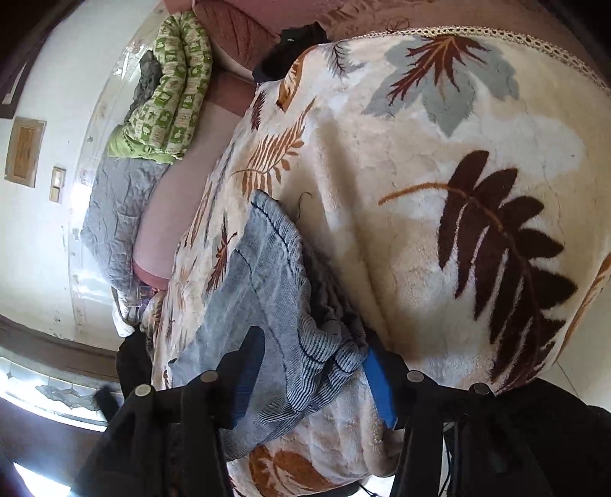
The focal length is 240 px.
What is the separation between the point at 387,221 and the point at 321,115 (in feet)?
0.47

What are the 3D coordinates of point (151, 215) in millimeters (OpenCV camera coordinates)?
(-501, -166, 621)

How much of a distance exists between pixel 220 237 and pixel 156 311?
631 mm

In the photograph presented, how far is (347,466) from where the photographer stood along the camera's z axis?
10.0 centimetres

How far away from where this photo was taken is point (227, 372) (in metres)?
0.08

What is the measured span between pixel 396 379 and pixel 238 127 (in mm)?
599

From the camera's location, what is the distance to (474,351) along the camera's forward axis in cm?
7.4

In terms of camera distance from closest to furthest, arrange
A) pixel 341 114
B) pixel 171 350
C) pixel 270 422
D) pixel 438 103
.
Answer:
pixel 438 103, pixel 270 422, pixel 341 114, pixel 171 350

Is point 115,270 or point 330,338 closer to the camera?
point 330,338

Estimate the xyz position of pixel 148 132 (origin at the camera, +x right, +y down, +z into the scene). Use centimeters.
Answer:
(-37.9, -32.1, 39.5)

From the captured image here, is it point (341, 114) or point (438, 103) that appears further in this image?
point (341, 114)

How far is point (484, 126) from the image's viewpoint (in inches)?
2.97

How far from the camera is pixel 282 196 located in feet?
0.69

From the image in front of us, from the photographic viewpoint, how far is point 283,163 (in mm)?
229

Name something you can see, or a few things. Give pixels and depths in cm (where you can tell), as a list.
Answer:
- green patterned quilt (168, 87): 36.2 cm
- grey quilted pillow (114, 214): 55.8 cm
- pants (274, 275)

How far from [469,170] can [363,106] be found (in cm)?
10.5

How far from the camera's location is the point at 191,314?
37.3 centimetres

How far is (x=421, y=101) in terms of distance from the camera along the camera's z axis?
0.10 m
